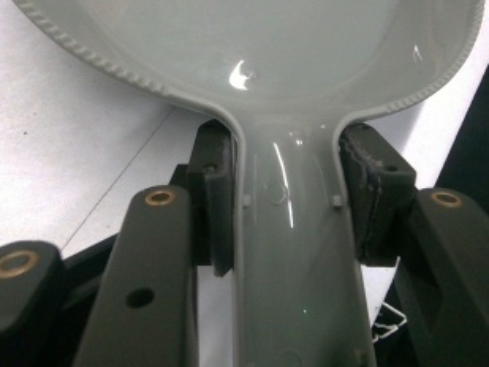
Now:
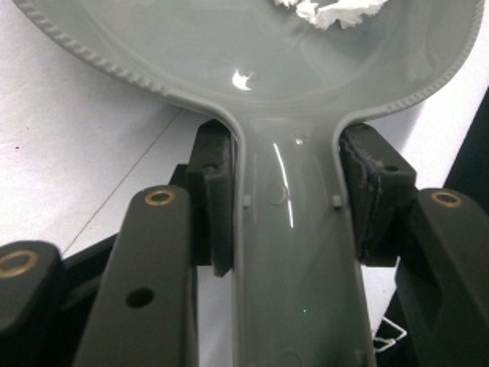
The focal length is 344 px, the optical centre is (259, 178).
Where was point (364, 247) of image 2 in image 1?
on the gripper
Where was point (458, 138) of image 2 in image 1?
[456, 122]
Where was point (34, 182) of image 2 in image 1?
[42, 166]
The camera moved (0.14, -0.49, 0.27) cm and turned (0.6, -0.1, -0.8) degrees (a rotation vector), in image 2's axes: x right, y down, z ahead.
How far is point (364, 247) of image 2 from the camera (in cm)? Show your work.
In image 1: it moves with the camera, so can't triangulate
Depth by eye ~ 8.4 cm
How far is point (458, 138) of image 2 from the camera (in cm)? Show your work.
In image 1: (456, 122)
Lens distortion: small
Corrected for the turn = (456, 122) rotated by (-0.6, 0.1, 0.8) degrees = (457, 128)
Disparity in y = 128 - 138 = -10 px
Pixels from centre = 128 - 178 = -50 px
Depth = (focal length * move down - pixels from centre * move ahead) / disparity = (344 * (-0.49) - (-50) * 0.27) / (-10) = (-168.56 - (-13.5)) / (-10) = -155.06 / (-10) = 15.5 cm
